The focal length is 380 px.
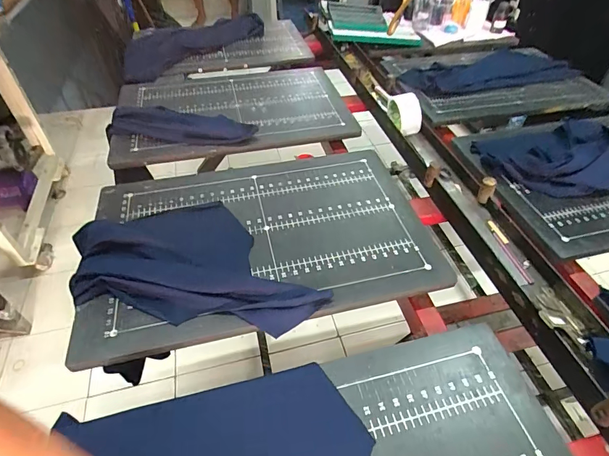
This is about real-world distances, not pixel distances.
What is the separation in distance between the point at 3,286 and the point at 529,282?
7.288ft

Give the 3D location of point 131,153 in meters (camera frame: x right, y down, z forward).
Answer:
(-0.423, -0.183, 0.948)

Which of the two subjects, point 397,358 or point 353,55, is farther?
point 353,55

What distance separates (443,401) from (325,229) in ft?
1.186

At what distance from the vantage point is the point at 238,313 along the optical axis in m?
0.580

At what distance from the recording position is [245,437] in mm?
478

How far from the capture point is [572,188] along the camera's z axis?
0.776 metres

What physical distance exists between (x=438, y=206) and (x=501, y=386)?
38.5 centimetres

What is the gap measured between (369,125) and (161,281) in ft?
7.460

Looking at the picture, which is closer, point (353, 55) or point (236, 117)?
point (236, 117)

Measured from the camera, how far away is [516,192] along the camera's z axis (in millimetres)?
799

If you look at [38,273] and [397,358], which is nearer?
[397,358]

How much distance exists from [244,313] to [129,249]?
0.839 feet

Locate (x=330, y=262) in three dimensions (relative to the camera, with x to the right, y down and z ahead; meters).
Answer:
(0.045, 0.060, 0.659)

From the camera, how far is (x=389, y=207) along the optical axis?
0.753 m

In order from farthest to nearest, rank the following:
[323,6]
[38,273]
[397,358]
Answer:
[38,273] > [323,6] > [397,358]

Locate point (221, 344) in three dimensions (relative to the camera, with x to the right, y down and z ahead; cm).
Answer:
(-31.4, 44.3, 146.2)

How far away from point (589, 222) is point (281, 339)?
3.664 feet

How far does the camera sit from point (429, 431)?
18.34 inches

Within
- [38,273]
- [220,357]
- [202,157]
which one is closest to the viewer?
[202,157]

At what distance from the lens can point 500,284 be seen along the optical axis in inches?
24.46

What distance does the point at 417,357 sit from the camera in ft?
1.743

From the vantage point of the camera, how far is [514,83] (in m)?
1.152
